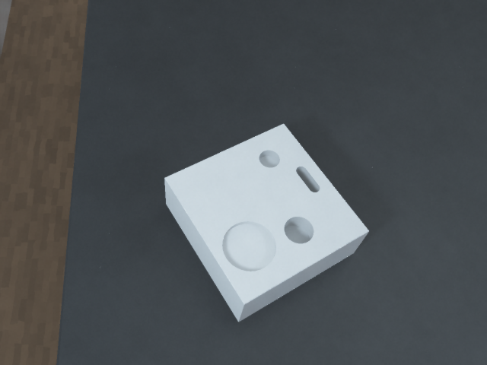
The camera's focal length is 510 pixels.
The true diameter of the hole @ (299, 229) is 2.3 cm.
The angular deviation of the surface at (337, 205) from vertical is 90 degrees.
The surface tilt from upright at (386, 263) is 90 degrees.
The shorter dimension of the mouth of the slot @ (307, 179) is 0.9 cm.
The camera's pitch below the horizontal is 58 degrees.
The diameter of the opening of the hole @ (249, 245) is 4.0 cm.
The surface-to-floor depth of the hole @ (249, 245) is 0.4 cm.
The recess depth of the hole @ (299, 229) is 1.5 cm.
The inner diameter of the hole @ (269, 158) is 1.7 cm.
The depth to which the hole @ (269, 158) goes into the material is 0.8 cm.
